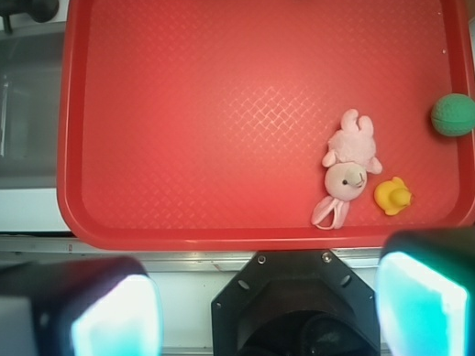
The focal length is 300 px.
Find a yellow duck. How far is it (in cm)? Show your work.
Pixel: (392, 193)
Edges: (378, 205), (406, 186)
Apparent span = √((406 - 378)² + (205 - 186)²) = 34 px
True span ≈ 3.3 cm
Distance = focal length × true span / apparent span = 300 × 3.3 / 34 = 29.1 cm
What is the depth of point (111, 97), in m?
0.31
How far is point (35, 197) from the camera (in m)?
0.31
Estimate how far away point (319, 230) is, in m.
0.30
